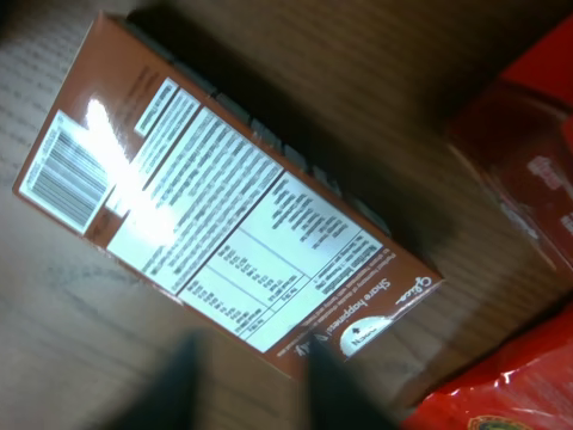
The overall length of the brown box near <153, 173> works out to 6 inches.
Seen from the camera, the brown box near <153, 173> lies at a depth of 5 inches.
